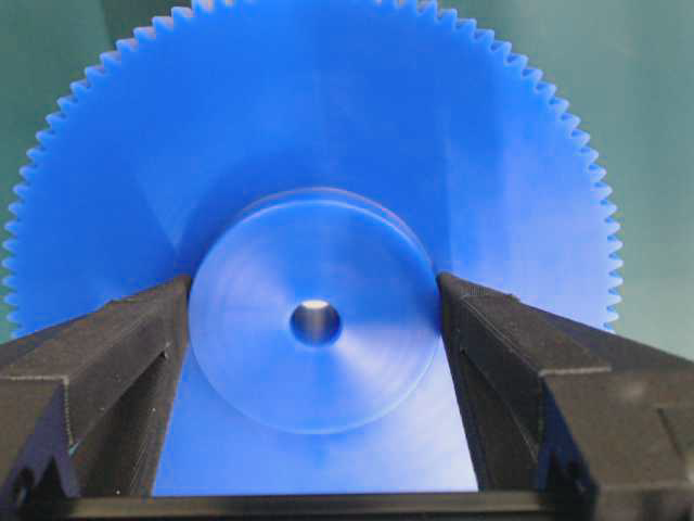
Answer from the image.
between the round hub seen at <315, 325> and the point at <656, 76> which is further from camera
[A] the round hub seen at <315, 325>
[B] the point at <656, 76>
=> [B]
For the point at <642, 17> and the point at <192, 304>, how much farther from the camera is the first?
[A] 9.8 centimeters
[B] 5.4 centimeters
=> [A]
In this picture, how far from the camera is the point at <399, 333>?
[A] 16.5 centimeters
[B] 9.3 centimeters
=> [A]
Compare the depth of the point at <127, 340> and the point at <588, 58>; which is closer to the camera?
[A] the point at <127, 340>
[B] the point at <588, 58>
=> [A]
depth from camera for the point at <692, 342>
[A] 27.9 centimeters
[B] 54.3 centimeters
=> [A]
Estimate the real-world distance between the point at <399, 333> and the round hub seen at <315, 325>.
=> 2.1 centimeters.
